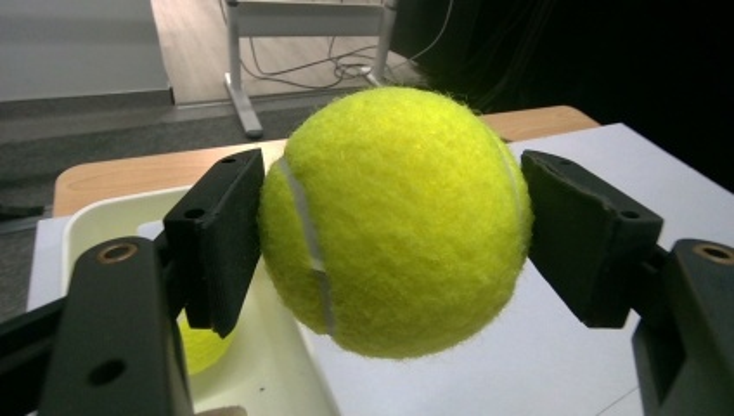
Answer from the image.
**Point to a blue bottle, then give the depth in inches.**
I can't see the blue bottle here.

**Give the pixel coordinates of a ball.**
[399, 222]

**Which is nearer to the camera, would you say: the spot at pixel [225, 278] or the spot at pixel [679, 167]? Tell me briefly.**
Closer: the spot at pixel [225, 278]

